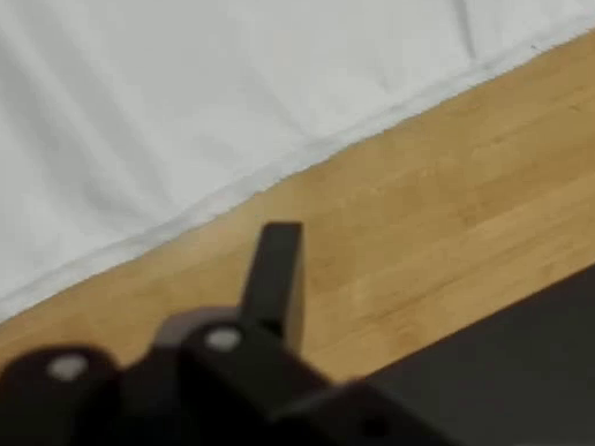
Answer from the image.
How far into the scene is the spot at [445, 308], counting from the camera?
The spot at [445, 308] sits about 509 millimeters away.

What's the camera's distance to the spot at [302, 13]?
Looks like 387 millimeters.

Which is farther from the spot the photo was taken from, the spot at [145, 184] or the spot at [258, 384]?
The spot at [145, 184], I'd say.

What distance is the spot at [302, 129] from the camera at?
Somewhere near 414 millimeters.

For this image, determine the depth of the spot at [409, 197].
It's 461 millimeters away.

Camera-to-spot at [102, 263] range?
410 millimeters from the camera.

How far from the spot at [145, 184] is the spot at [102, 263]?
I get 43 millimeters.

